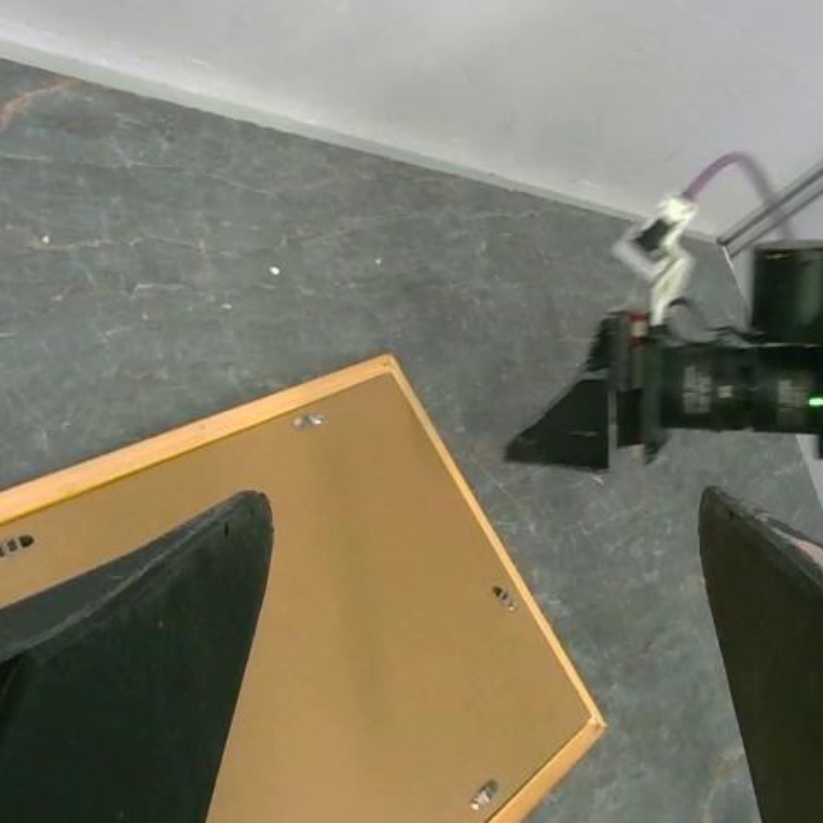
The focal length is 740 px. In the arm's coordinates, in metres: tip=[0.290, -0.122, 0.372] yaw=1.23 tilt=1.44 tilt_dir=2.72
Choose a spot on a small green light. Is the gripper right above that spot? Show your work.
Small green light: pixel (816, 403)
Where the gripper would land: (146, 727)
Error right in the image ≈ 0.277 m
Error up in the image ≈ 0.160 m
Image right, in the arm's axes = (cos(yaw), sin(yaw)) = (cos(1.23), sin(1.23)) = (0.334, 0.942)
Image up, in the arm's axes = (-sin(yaw), cos(yaw)) = (-0.942, 0.334)
Move = error right * image right + error up * image up = 0.277 * (0.334, 0.942) + 0.160 * (-0.942, 0.334) = (-0.058, 0.314) m
Target = tip + move = (0.290, -0.122) + (-0.058, 0.314) = (0.232, 0.192) m
Distance to move = sqrt((-0.058)^2 + 0.314^2) = 0.319 m
Lined up (within 0.02 m)? 0.319 >= 0.02, so no
